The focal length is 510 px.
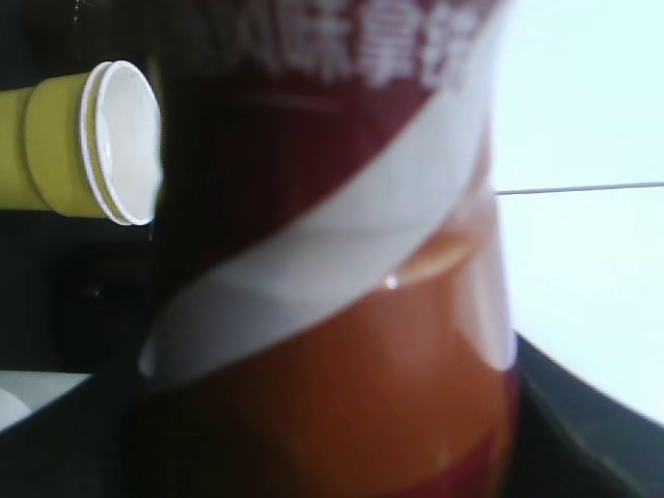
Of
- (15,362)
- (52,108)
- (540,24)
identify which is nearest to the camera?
(52,108)

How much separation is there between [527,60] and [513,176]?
3.41 inches

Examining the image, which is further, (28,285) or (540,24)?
(540,24)

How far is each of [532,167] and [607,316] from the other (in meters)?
0.133

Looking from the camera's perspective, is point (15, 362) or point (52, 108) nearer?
point (52, 108)

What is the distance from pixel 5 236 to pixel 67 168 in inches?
3.67

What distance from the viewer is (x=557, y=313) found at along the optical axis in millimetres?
404

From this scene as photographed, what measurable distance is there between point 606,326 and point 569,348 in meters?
0.034

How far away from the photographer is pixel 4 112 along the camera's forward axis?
213 mm

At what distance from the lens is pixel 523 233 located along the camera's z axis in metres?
0.402

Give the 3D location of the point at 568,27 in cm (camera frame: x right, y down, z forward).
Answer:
(17.4, -15.1, 38.2)

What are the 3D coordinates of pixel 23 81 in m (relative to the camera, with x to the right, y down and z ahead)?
(-0.169, -0.081, 0.278)

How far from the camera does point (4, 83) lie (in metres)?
0.265

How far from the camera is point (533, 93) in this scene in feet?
1.264

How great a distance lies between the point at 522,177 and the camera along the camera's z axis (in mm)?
392

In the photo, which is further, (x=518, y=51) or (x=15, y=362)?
(x=518, y=51)

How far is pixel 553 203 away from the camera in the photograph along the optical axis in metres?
0.395

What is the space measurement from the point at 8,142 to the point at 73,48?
10.3 centimetres

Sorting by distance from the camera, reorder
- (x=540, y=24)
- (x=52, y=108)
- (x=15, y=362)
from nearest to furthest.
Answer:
1. (x=52, y=108)
2. (x=15, y=362)
3. (x=540, y=24)

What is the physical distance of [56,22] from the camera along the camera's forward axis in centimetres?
28.3

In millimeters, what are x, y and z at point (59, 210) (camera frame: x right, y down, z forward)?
(-123, -9, 230)

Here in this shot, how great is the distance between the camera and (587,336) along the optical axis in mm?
405

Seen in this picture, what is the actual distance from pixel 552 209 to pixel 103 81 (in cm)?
32.6
